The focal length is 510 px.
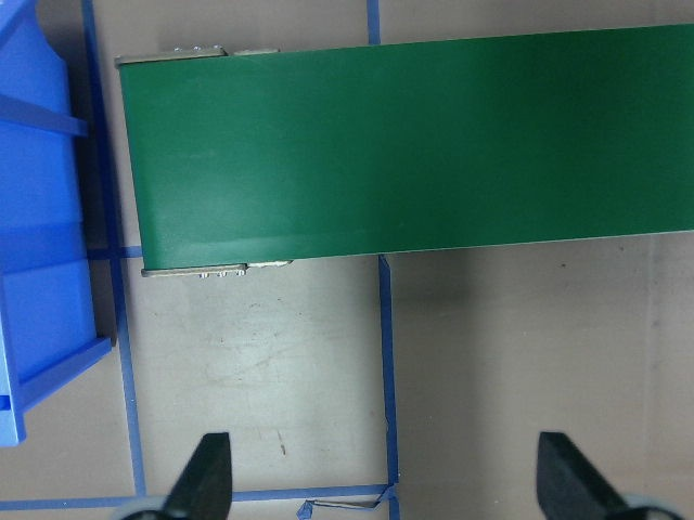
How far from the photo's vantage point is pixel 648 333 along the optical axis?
18.48 inches

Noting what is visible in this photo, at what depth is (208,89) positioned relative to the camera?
37.4 centimetres

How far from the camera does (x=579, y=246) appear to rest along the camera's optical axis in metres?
0.46

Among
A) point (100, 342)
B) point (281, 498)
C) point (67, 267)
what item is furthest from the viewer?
point (281, 498)

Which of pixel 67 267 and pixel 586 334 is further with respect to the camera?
pixel 586 334

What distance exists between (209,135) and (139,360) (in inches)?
8.93

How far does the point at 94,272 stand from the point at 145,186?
0.13m

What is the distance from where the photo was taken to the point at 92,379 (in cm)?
47.2

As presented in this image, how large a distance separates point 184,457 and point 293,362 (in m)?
0.14

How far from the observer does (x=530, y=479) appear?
1.611ft

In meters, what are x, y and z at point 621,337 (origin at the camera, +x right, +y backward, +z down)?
(0.247, -0.470, 0.072)

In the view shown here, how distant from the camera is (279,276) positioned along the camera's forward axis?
458mm

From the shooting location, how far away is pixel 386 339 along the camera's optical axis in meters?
0.47

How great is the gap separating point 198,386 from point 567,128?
1.268 feet

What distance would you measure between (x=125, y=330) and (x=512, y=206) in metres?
0.36

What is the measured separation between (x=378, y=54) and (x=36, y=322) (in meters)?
0.32

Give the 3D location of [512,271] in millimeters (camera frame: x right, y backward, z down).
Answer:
(142, -459, 10)

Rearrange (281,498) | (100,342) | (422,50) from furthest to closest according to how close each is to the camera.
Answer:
(281,498), (100,342), (422,50)

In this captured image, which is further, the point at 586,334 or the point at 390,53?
the point at 586,334

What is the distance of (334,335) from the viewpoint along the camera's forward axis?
467mm

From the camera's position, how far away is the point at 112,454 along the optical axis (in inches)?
19.03

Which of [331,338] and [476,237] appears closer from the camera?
[476,237]

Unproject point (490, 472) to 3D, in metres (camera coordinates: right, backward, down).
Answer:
(0.130, -0.490, 0.207)
